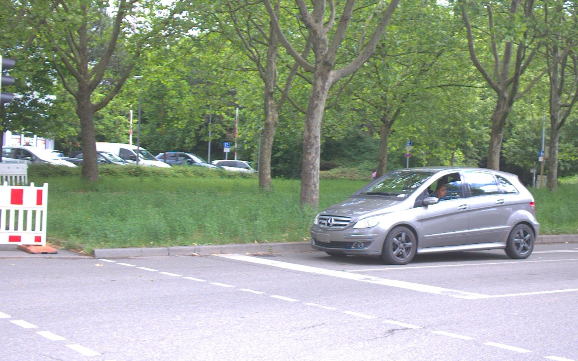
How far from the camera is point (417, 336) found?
9447 mm

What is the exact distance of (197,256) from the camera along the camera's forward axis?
17.1 metres

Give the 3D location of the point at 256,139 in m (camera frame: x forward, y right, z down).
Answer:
(55.60, -1.64, -1.99)

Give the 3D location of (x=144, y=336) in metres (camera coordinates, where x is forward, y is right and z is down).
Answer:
(9.06, -1.25, 1.39)

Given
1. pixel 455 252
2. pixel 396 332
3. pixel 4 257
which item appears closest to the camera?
pixel 396 332

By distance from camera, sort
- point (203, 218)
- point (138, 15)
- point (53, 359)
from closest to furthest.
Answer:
point (53, 359) < point (203, 218) < point (138, 15)

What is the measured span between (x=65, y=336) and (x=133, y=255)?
7.69 metres

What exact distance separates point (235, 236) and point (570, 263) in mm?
5792

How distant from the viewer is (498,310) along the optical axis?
453 inches

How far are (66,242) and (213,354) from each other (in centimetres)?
975

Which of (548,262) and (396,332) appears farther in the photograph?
(548,262)

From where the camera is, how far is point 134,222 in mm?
19405

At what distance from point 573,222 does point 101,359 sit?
1752 cm

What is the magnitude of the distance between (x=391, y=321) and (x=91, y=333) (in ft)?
10.1

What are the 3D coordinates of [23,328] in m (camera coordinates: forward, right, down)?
(9.17, -2.35, 1.35)

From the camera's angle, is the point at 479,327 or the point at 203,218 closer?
the point at 479,327

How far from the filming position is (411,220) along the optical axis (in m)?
16.4

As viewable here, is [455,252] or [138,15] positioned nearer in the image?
[455,252]

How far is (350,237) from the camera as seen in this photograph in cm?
1634

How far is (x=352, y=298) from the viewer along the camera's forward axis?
12127 millimetres

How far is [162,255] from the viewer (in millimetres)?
16725

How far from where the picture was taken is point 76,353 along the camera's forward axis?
8.10 metres

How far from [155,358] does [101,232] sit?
9589mm
